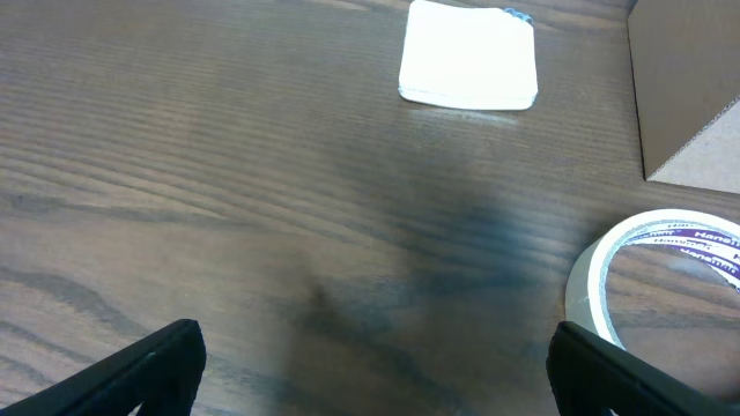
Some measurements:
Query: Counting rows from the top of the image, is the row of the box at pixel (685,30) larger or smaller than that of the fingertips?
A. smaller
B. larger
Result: A
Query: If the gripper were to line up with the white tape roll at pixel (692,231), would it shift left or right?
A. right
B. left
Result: A
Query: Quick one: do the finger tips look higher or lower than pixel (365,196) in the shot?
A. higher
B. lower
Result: B
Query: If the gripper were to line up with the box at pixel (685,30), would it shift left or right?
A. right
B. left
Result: A
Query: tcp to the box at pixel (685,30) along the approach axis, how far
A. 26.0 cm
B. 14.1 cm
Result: B
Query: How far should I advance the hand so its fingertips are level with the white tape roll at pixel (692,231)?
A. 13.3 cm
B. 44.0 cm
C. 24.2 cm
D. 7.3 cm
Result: D
